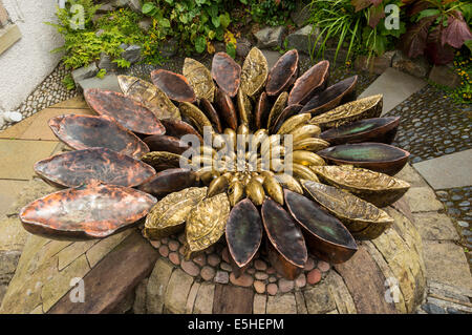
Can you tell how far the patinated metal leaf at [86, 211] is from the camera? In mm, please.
Close to 1363 mm.
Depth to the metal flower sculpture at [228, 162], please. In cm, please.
Roughly 169.0 cm.
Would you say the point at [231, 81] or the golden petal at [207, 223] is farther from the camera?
That's the point at [231, 81].
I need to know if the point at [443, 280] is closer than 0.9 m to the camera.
No.
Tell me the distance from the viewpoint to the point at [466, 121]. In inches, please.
That's 97.8 in.
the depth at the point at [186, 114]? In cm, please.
Somewhere near 181.3 cm.
